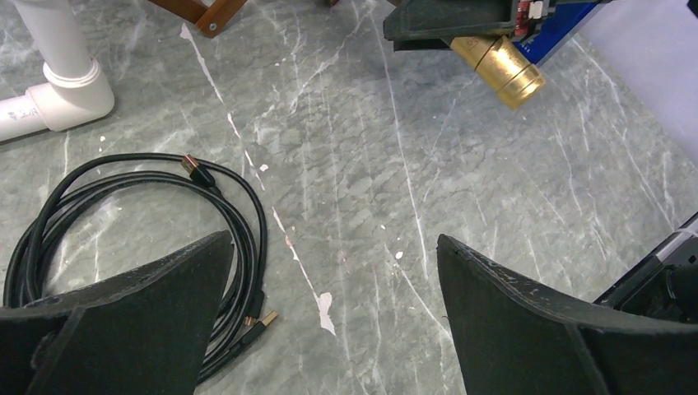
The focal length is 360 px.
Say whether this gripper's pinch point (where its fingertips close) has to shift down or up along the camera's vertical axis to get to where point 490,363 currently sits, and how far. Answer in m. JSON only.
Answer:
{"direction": "down", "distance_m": 0.026}

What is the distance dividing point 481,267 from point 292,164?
0.795ft

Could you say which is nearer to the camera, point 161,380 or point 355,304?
point 161,380

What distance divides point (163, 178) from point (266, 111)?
0.377 feet

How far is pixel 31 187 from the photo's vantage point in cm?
25.3

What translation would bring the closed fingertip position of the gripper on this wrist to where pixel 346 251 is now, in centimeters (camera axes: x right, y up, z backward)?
(0.5, -2.7, -15.6)

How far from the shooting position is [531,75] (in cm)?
22.5

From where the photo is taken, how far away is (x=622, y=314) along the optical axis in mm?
70

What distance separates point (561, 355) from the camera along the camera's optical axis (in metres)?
0.062

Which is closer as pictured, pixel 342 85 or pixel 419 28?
pixel 419 28

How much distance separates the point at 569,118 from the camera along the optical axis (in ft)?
1.558

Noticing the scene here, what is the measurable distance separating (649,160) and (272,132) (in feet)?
1.700

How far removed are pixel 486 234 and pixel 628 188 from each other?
0.248m

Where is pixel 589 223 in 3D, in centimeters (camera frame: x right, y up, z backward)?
(27.9, -2.7, -40.7)

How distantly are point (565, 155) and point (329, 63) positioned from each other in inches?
12.26

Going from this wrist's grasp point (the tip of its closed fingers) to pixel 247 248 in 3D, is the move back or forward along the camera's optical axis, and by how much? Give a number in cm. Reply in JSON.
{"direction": "forward", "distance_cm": 12.2}

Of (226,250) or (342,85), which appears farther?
(342,85)

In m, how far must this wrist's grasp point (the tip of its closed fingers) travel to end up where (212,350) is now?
0.151

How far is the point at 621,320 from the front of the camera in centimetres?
6.3

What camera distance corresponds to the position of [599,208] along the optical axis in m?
0.422

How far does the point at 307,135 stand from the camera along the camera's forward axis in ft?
1.116

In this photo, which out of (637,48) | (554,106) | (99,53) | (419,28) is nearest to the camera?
(419,28)

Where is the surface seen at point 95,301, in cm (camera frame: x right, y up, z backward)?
(-5.4, -2.2, -7.5)

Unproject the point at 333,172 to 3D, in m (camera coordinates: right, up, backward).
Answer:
(-0.013, 0.025, -0.333)

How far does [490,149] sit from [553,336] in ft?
1.224

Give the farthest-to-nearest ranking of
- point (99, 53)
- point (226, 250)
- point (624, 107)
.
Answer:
point (624, 107), point (99, 53), point (226, 250)

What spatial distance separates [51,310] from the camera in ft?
0.216
